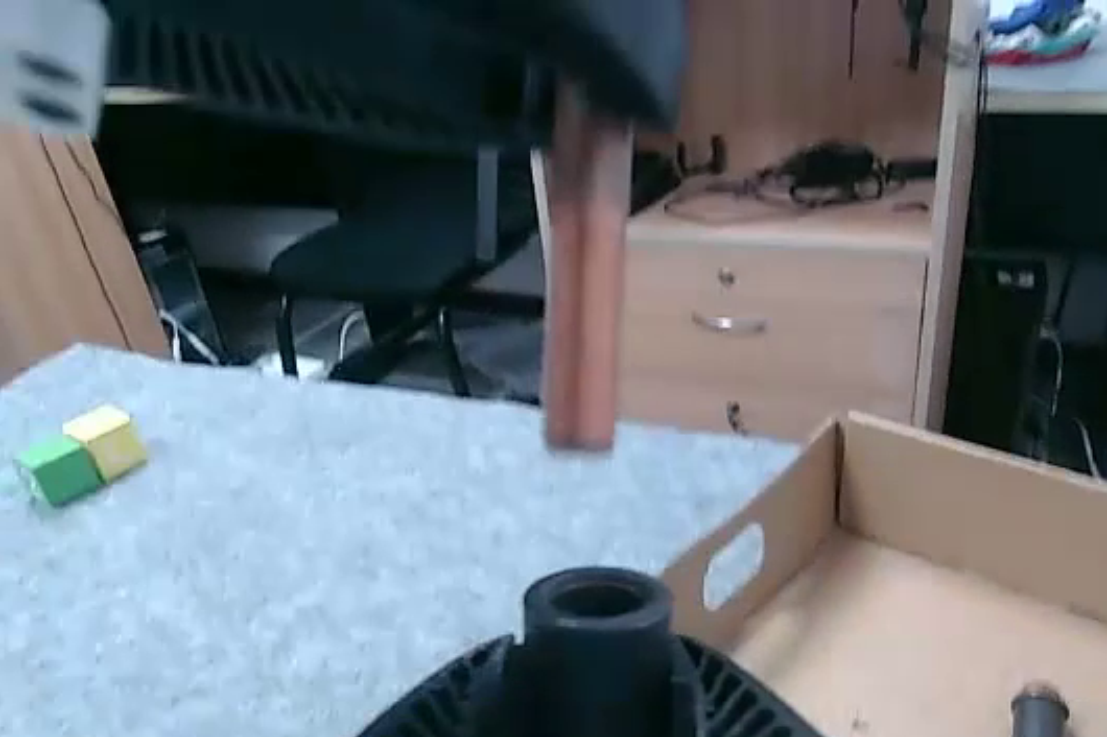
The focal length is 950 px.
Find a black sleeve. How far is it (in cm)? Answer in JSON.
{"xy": [600, 679], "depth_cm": 12.2}
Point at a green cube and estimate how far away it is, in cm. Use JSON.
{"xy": [76, 454], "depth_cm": 57.3}
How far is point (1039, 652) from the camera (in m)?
0.382
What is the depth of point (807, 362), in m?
1.190
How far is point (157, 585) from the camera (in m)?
0.479
